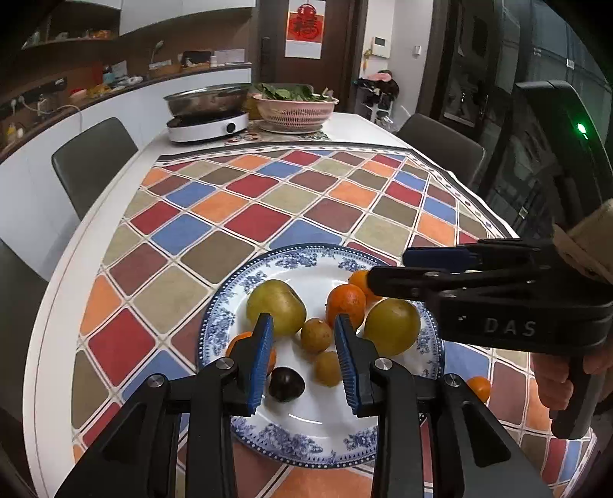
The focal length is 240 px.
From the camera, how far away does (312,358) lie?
0.605ft

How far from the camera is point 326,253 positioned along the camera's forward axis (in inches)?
10.17

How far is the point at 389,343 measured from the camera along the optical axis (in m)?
0.169

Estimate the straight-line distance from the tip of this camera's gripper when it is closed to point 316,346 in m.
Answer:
0.057

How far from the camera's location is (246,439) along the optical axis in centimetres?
12.5

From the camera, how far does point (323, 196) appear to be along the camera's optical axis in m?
0.365

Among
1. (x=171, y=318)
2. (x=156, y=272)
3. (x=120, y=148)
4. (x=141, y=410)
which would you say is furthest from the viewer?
(x=120, y=148)

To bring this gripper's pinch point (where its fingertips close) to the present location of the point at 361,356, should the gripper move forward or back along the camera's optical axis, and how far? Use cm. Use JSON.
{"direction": "back", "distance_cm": 4.4}

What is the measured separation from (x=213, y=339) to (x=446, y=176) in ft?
2.077

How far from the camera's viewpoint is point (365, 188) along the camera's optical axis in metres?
0.399

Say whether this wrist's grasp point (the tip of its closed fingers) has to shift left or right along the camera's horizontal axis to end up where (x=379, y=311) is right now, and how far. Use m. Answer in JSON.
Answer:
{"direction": "right", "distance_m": 0.060}

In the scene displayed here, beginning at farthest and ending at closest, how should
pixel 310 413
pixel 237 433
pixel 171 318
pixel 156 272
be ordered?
pixel 156 272 → pixel 171 318 → pixel 310 413 → pixel 237 433

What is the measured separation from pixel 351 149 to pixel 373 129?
0.336 meters

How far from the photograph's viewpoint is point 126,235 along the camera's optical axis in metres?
0.276

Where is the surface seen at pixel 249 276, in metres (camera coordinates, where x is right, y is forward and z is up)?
(-0.054, 0.229, -0.016)

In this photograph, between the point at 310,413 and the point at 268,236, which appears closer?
the point at 310,413

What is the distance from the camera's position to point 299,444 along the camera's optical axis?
0.128 m

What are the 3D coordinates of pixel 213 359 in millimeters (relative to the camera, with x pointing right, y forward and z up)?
(-72, 167, -80)

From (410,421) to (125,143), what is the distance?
959mm

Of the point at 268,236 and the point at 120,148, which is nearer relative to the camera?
the point at 268,236

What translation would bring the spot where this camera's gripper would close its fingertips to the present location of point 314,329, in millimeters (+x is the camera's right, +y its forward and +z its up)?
(8, 49, -19)

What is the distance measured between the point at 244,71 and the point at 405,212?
165.9cm

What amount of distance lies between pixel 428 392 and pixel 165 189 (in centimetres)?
45.8

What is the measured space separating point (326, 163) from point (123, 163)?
67.3 cm

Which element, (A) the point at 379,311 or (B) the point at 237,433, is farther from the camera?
(A) the point at 379,311

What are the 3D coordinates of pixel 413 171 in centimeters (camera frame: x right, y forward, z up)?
(26.3, 49.4, 21.4)

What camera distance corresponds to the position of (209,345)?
17.4 centimetres
